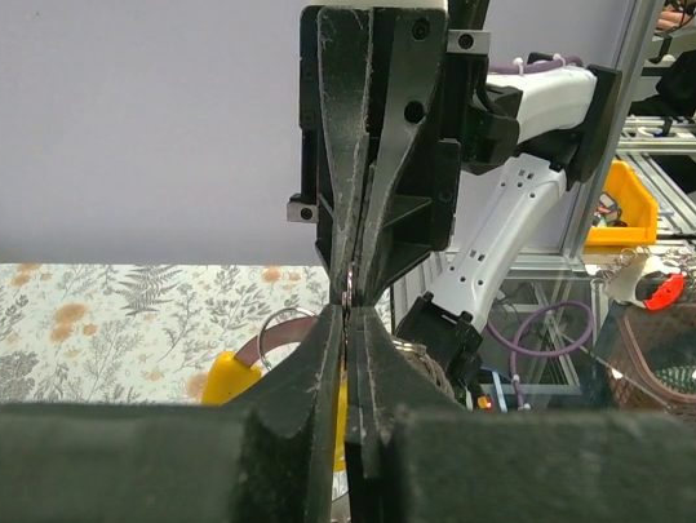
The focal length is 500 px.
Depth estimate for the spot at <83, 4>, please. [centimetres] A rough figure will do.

65 cm

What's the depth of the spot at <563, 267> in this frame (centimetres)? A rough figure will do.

81 cm

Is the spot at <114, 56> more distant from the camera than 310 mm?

Yes

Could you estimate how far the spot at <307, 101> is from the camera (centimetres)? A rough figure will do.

21 cm

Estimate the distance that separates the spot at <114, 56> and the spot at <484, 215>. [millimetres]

544 mm

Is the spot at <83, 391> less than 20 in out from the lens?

No

